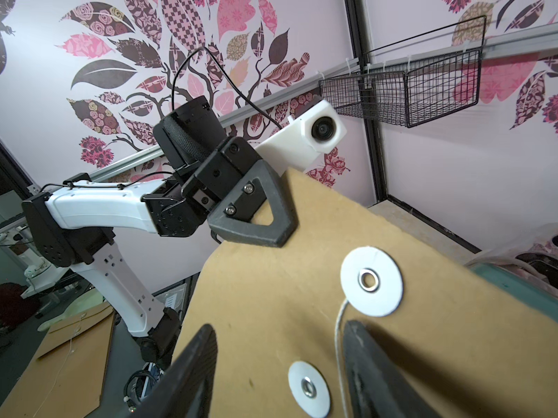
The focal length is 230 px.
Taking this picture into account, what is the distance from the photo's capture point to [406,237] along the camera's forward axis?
0.289 feet

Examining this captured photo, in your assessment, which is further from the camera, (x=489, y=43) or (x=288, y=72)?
(x=288, y=72)

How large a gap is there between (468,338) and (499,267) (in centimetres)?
34.3

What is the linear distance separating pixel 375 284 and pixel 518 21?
0.530m

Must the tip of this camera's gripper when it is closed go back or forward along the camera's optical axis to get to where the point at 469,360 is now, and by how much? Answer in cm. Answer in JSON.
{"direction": "back", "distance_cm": 2.6}

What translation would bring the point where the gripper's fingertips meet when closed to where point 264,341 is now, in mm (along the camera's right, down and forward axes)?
(-9, 22, 37)

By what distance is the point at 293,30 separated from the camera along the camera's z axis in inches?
25.80

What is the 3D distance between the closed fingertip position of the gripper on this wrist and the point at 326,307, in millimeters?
24

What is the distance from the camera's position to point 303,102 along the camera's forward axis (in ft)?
2.412

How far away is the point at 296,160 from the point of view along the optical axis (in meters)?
0.211

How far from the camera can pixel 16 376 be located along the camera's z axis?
0.784 m

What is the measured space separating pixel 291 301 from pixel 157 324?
0.493 metres

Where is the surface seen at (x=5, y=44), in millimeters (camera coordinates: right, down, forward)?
(-645, -363, 536)

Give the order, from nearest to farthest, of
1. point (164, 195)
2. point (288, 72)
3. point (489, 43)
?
1. point (164, 195)
2. point (489, 43)
3. point (288, 72)

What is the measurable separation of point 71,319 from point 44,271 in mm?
485

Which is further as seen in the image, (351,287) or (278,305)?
(278,305)

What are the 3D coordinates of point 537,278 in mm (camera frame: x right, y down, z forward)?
(312, 78, 285)

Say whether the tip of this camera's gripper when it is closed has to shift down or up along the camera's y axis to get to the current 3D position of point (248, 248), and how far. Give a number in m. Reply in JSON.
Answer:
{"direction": "up", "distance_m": 0.022}

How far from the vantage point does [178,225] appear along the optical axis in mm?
287

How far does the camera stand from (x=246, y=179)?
0.187 m

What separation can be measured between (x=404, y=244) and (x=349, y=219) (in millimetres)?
28

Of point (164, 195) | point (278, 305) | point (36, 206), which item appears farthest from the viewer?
point (36, 206)

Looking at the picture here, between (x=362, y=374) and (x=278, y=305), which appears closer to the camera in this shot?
(x=362, y=374)

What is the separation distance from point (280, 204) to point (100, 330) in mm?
911

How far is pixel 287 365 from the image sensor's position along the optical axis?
0.121 metres

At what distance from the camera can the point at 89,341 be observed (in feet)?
2.401

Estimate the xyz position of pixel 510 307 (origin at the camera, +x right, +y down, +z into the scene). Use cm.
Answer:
(6.6, 2.6, 6.8)
